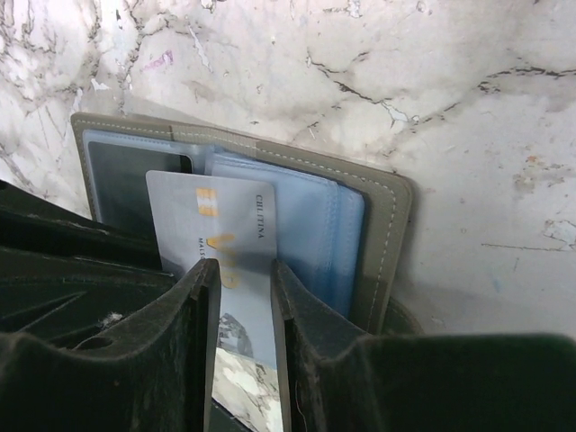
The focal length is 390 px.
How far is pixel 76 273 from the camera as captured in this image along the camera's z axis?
0.142 metres

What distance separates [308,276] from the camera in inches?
5.42

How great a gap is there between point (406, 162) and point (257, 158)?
2.08 inches

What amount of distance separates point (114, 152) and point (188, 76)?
0.048 m

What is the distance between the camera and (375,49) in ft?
0.353

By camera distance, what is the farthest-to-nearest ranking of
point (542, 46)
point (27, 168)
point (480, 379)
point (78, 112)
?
1. point (27, 168)
2. point (78, 112)
3. point (542, 46)
4. point (480, 379)

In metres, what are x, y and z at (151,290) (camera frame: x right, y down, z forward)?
(-0.057, 0.031, 0.158)

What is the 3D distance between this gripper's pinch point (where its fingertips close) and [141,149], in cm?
6.8

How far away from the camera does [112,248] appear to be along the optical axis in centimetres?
15.9

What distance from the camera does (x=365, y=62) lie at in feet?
0.361

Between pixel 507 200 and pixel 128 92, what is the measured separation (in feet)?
0.551

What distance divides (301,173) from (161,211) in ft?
0.217

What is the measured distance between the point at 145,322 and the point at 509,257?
91mm

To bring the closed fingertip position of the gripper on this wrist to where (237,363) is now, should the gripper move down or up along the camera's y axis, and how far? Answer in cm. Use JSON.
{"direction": "down", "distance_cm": 5.8}

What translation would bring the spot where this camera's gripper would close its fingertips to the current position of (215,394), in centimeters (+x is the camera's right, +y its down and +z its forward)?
(-2.8, 8.9, 8.5)

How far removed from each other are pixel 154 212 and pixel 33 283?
0.052 m

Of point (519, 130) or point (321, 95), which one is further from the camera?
point (321, 95)

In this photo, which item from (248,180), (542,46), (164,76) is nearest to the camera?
(542,46)

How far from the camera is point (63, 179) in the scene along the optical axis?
275 mm

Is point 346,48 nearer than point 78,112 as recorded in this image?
Yes

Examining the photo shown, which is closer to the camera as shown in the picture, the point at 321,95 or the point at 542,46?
the point at 542,46

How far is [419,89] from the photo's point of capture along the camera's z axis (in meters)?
0.104

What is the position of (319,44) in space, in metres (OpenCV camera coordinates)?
(0.009, -0.051, 0.117)

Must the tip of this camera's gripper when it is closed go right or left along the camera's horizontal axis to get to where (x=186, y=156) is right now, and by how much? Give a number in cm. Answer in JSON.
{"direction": "left", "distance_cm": 2.4}

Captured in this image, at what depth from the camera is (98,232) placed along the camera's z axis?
0.156m

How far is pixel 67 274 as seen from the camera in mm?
140

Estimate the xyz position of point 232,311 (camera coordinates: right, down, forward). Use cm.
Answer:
(-2.4, 4.2, 16.9)
